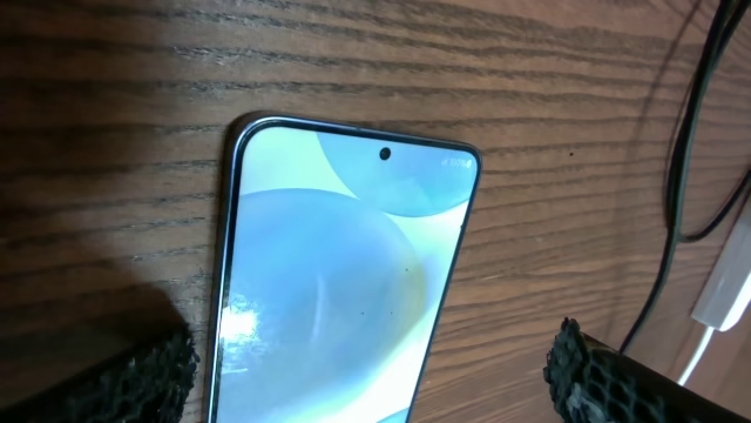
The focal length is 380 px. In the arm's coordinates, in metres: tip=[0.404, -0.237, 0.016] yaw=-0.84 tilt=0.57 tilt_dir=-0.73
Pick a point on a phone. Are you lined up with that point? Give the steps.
Phone: at (347, 203)
Where the gripper would land: (336, 305)
Offset right in the picture ~ 0.004 m
Offset up in the picture ~ 0.031 m
Picture right, in the arm's axes = (cos(yaw), sin(yaw)) = (cos(-0.84), sin(-0.84)) = (0.667, -0.745)
Picture up, in the arm's axes = (-sin(yaw), cos(yaw)) = (0.745, 0.667)
Move = offset right * picture right + offset up * picture up = 0.004 * (0.667, -0.745) + 0.031 * (0.745, 0.667) = (0.026, 0.018) m
Goal = tip + move = (0.404, -0.237) + (0.026, 0.018) = (0.430, -0.219) m
Length of the move = sqrt(0.026**2 + 0.018**2) = 0.032 m
Lined up (within 0.02 m)? 0.032 >= 0.02, so no
